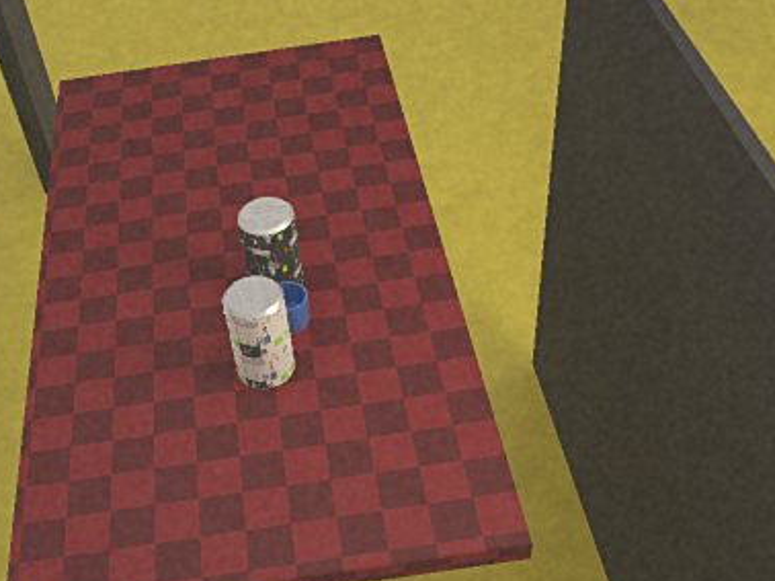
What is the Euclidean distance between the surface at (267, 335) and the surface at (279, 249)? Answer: 13.3 centimeters
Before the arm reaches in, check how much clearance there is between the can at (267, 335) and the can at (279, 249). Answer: 6.7 centimeters
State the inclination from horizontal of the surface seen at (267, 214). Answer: 0 deg
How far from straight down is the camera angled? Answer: 45 deg
